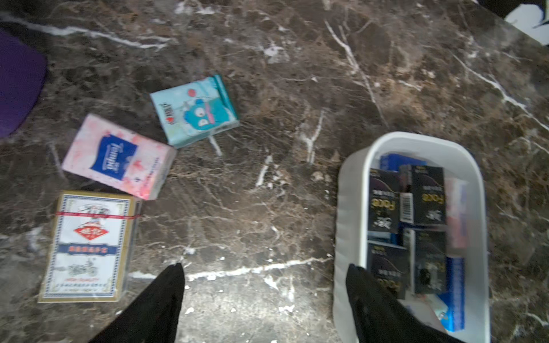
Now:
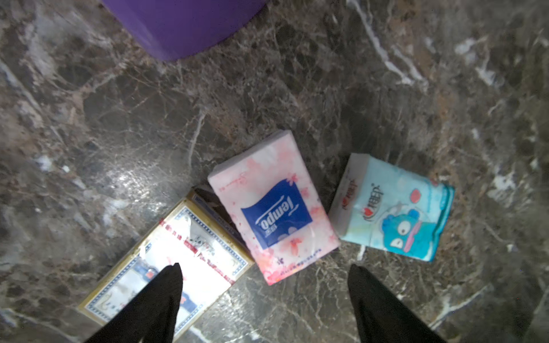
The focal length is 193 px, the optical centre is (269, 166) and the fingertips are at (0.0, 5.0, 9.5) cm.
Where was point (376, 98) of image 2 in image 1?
[150, 66]
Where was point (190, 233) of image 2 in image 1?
[78, 207]
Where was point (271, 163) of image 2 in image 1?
[87, 134]
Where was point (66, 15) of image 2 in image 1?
out of view
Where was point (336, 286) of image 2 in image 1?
[220, 180]
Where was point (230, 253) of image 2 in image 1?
[111, 201]
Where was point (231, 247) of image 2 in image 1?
[109, 197]
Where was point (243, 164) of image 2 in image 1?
[73, 145]
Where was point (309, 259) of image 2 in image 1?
[155, 167]
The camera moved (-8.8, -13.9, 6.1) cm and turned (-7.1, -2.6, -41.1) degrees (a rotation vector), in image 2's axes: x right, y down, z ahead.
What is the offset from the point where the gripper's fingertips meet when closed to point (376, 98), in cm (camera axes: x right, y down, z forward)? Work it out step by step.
In image 1: (150, 66)
Lens distortion: small
With the camera's turn undone = (150, 66) rotated by (7.1, 2.6, 41.1) degrees = (260, -20)
Disparity in y = -20 − 98 = -118 px
Pixels from centre = -20 − 166 = -186 px
Depth = (focal length × move down − pixels from centre × move ahead) ÷ disparity = (193 × (-13.9) − (-186) × 6.1) ÷ (-118) = (-2682.7 − (-1134.6)) ÷ (-118) = -1548.1 ÷ (-118) = 13.1 cm
Right of the camera ≈ 7.3 cm
Down from the camera ≈ -4.4 cm
Offset = (right, down, depth) − fingertips = (7.3, -4.4, 13.1) − (0.0, 5.0, 9.5) = (7.3, -9.4, 3.6) cm
Between the fingers? no
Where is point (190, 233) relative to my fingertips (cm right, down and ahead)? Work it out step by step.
In image 1: (78, 207)
Lens distortion: small
With the camera's turn undone = (78, 207) rotated by (7.1, 2.6, 41.1) degrees = (117, 54)
Disparity in y = 54 − 233 = -179 px
Pixels from centre = 54 − 166 = -112 px
Depth = (focal length × move down − pixels from centre × move ahead) ÷ disparity = (193 × (-13.9) − (-112) × 6.1) ÷ (-179) = (-2682.7 − (-683.2)) ÷ (-179) = -1999.5 ÷ (-179) = 11.2 cm
Right of the camera ≈ -4.6 cm
Down from the camera ≈ 3.6 cm
Offset = (right, down, depth) − fingertips = (-4.6, 3.6, 11.2) − (0.0, 5.0, 9.5) = (-4.6, -1.4, 1.7) cm
Between the fingers? no
